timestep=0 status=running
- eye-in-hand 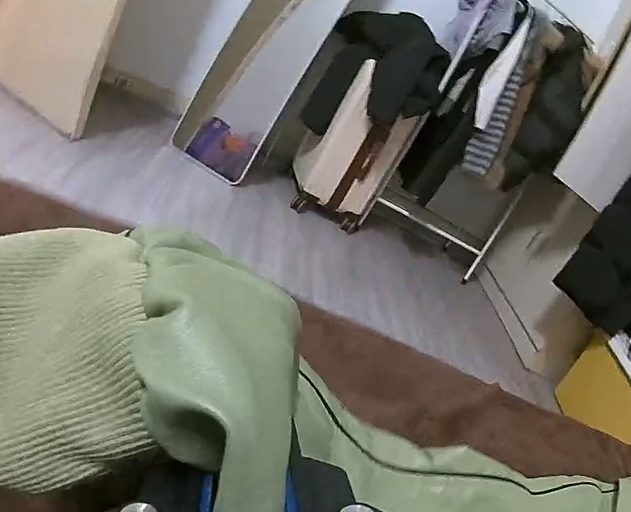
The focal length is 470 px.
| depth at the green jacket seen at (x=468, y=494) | 241 millimetres. |
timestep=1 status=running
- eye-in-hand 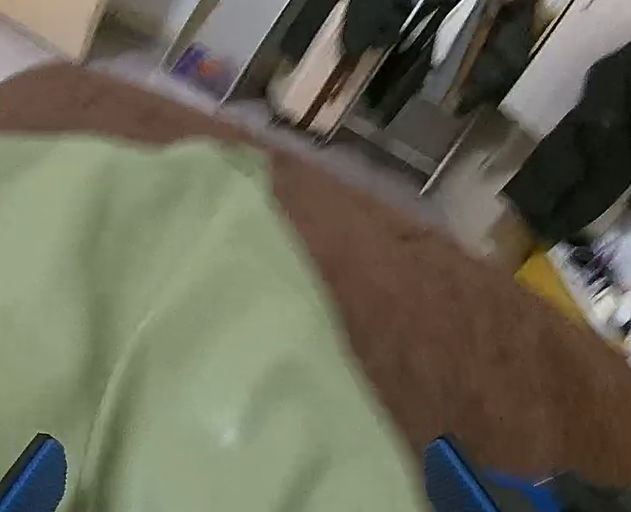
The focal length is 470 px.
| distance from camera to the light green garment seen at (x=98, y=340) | 181 millimetres. |
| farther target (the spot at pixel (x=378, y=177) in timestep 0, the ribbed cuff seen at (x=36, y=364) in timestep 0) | The spot at pixel (x=378, y=177) in timestep 0. |
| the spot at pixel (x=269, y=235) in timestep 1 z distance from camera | 284 millimetres. |
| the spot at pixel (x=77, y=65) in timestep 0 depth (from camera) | 1286 millimetres. |
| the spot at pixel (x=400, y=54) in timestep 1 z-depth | 1870 millimetres. |
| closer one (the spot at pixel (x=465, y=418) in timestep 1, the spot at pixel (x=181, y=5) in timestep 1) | The spot at pixel (x=465, y=418) in timestep 1. |
